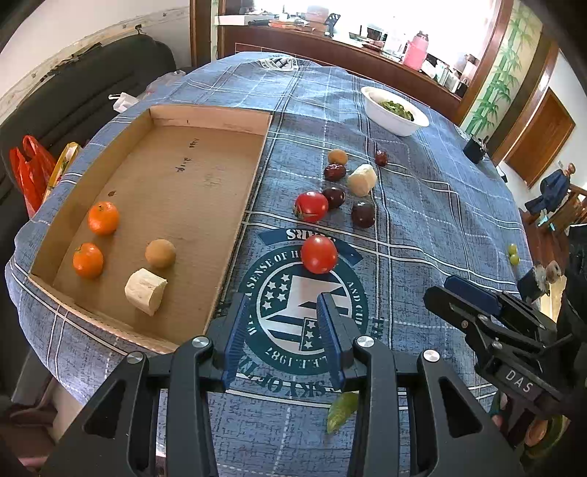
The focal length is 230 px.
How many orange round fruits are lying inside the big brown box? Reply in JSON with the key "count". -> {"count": 2}
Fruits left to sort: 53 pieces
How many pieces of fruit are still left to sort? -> There are 53 pieces of fruit left to sort.
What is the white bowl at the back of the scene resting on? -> The white bowl is resting on the table covered with a blue patterned cloth.
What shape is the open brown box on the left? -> Rectangular
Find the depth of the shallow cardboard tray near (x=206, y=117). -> 28.8 centimeters
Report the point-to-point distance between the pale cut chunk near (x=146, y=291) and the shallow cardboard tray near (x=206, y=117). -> 26.5 centimeters
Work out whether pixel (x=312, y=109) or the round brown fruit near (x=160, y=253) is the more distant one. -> pixel (x=312, y=109)
